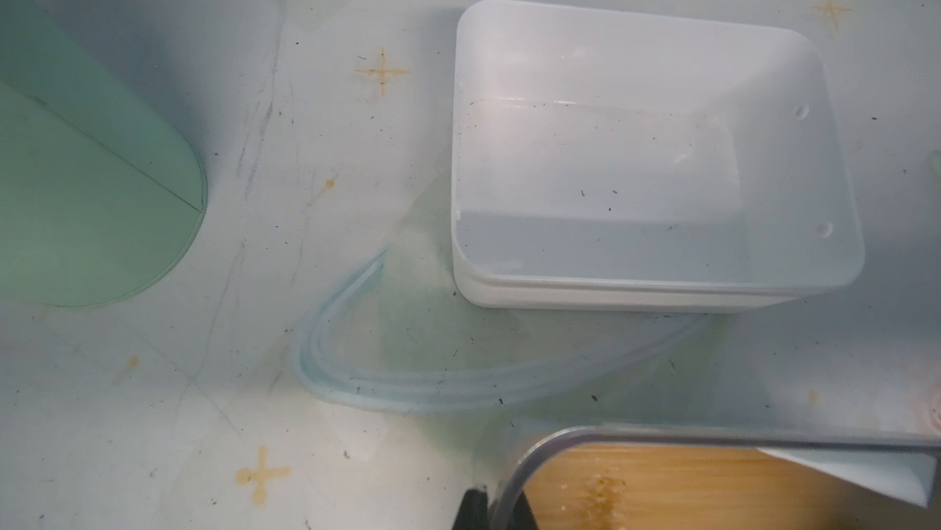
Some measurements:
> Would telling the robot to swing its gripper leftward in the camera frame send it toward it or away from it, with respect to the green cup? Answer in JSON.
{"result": "toward it"}
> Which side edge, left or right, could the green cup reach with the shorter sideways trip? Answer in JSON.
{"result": "left"}
